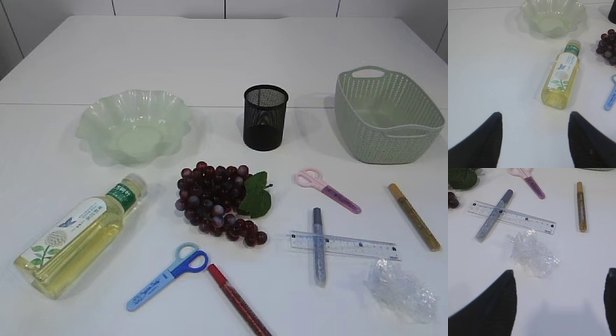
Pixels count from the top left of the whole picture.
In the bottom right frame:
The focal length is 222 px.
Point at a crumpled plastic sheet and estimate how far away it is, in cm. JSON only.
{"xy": [531, 253], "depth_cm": 38.5}
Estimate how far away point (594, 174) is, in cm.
52.5
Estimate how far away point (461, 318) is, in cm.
7.4
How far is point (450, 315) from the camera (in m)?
0.318
